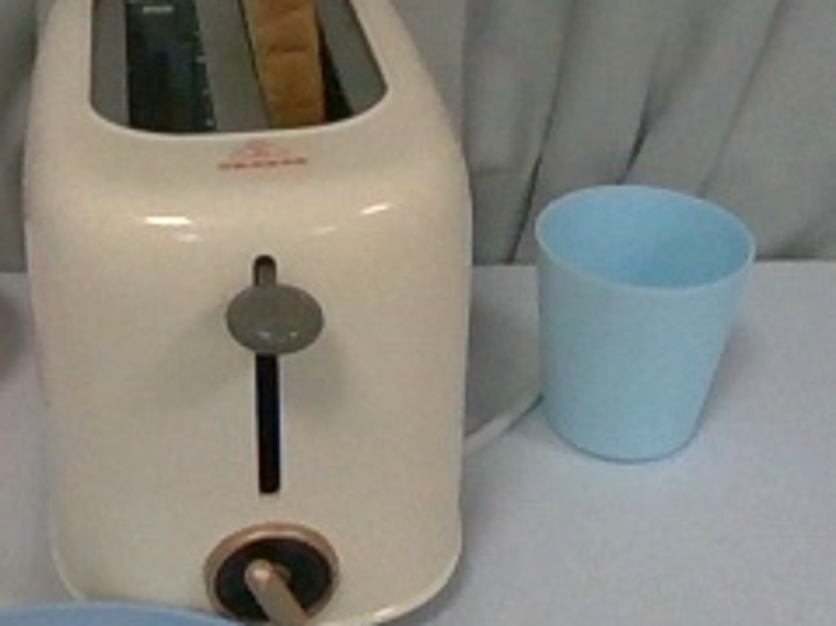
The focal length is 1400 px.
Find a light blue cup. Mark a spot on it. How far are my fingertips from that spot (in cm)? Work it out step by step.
Where the fingertips would meet: at (324, 571), depth: about 10.0 cm
Light blue cup: at (638, 354), depth: about 48.5 cm
Forward = object depth - fingertip depth = 48.5 - 10.0 = 38.5 cm
Right of the fingertips: about 14.0 cm
Down from the fingertips: about 1.1 cm
Distance = sqrt(forward^2 + right^2 + down^2) = sqrt(38.5^2 + 14.0^2 + 1.1^2) = 41.0 cm
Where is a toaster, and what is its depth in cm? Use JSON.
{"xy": [250, 292], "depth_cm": 35.2}
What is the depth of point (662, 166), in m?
0.588
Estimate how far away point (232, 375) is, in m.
0.374
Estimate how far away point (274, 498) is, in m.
0.394
